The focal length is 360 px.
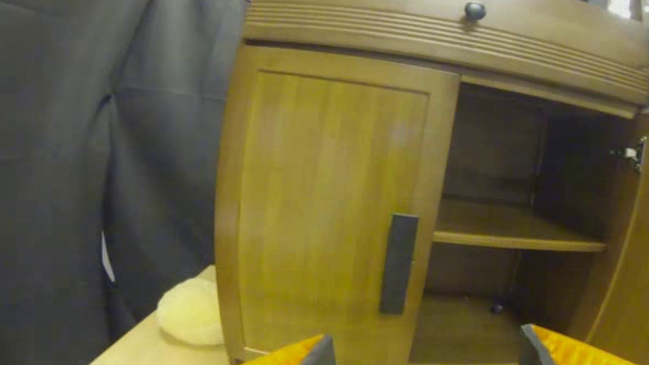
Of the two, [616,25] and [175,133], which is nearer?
[616,25]

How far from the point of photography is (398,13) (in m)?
0.30

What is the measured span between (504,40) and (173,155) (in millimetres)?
959

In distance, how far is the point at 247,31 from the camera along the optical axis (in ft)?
1.06

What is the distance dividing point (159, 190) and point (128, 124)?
246 millimetres

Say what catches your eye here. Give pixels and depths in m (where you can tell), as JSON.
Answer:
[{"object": "shelf", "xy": [512, 228]}, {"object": "cabinet", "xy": [446, 18], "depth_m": 0.301}]

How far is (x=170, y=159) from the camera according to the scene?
1.01 metres

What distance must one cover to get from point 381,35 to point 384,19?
20 millimetres

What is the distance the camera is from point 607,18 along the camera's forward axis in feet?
0.92

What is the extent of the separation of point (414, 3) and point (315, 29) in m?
0.10

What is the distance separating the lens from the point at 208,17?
0.94 metres

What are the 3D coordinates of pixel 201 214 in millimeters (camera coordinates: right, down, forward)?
(-383, 111, 1044)

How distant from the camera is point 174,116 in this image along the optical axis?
988 mm

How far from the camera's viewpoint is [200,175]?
1.02m

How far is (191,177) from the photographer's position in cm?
102.3

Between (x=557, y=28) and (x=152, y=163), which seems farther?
(x=152, y=163)

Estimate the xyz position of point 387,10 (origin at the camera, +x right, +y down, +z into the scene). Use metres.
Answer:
(0.052, -0.191, 0.305)
